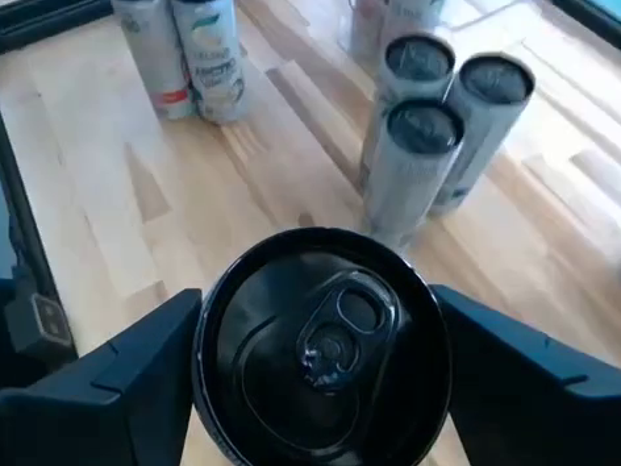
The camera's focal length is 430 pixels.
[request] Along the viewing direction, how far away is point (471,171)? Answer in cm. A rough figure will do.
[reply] Around 38 cm.
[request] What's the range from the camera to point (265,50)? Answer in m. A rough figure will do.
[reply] Around 0.56 m.
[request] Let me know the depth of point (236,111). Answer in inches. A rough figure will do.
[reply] Around 19 in.
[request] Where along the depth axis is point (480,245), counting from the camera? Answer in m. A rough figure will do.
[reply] Around 0.44 m.
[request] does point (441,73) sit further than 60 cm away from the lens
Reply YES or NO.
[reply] NO.
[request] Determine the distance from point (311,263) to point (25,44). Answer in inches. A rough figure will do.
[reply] Around 26 in.
